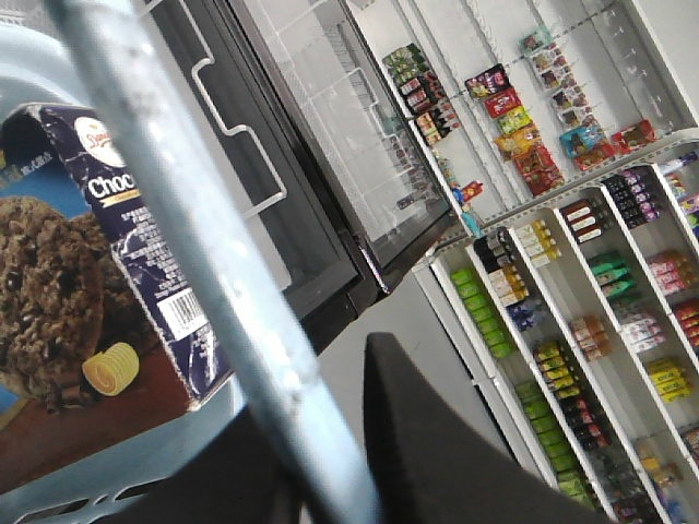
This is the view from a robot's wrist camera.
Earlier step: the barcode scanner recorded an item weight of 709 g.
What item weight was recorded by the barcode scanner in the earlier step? The recorded item weight was 709 g.
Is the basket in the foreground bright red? No, it is not.
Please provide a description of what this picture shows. The picture shows a tilted view of a store-like setting, with a box of chocolate cookies in a light blue basket in the foreground and shelves and hanging racks of colourful packaged goods in the background.
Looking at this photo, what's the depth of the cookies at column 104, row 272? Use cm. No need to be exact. 22
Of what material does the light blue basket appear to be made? The basket appears to be made of plastic.
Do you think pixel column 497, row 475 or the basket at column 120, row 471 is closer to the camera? pixel column 497, row 475
